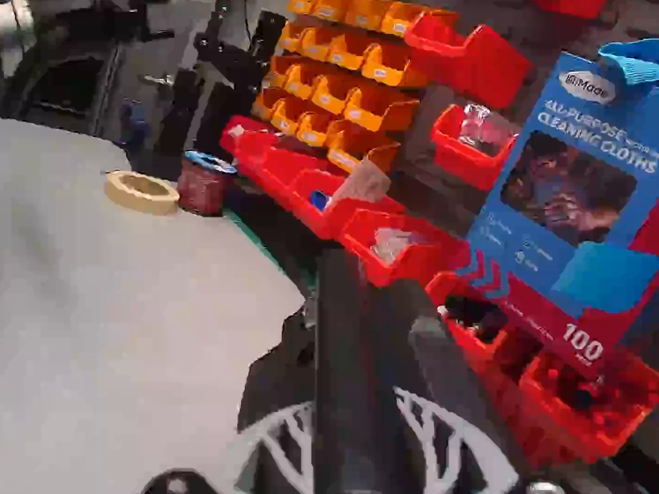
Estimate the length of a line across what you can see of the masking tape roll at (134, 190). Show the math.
Actual span ≈ 11.3 cm
Edge pixels: (104, 183), (178, 202)
Span in pixels = √((178 − 104)² + (202 − 183)²) = 76 px
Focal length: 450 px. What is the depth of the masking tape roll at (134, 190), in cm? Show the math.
Distance from the camera = focal length × actual span ÷ span in pixels = 450 × 11.3 ÷ 76 = 66.9 cm
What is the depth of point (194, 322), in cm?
47.8
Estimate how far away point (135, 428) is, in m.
0.322
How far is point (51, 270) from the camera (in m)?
0.443
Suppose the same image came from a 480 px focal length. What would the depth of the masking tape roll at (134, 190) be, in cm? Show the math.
Distance from the camera = focal length × actual span ÷ span in pixels = 480 × 11.3 ÷ 76 = 71.4 cm
